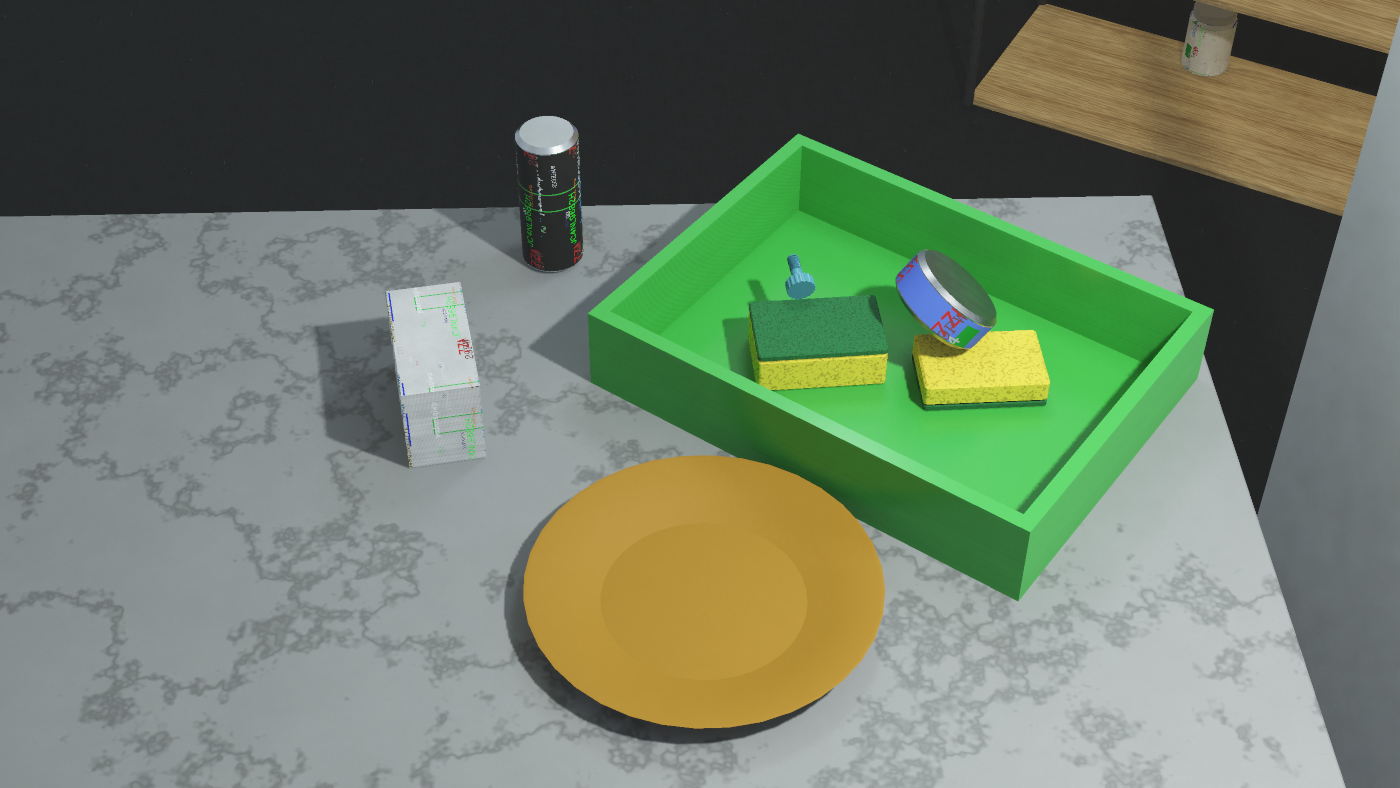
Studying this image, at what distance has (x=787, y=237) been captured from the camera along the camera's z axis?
1.80 meters

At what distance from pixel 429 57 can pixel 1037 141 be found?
97.9 centimetres

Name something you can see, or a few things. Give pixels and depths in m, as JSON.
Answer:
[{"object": "bolt", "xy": [798, 280], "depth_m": 1.662}, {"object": "box", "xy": [436, 374], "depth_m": 1.555}]

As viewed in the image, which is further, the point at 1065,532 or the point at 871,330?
the point at 871,330

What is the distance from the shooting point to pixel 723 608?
1.48m

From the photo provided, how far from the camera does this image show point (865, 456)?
1507mm

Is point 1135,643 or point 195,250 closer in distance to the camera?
point 1135,643

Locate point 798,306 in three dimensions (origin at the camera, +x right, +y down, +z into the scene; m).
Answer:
(0.081, -0.072, 1.672)

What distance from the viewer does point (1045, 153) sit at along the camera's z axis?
3097 mm

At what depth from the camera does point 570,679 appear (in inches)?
55.64

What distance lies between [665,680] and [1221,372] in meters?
1.51

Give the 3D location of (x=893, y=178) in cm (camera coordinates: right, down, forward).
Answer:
(16.6, -18.5, 174.6)

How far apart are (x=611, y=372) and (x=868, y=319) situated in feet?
0.70

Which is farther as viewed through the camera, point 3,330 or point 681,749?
point 3,330

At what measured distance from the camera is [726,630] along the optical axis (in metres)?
1.47

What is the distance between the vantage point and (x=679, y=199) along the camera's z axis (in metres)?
3.01

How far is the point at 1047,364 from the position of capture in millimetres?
1681

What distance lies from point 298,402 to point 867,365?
0.46 metres
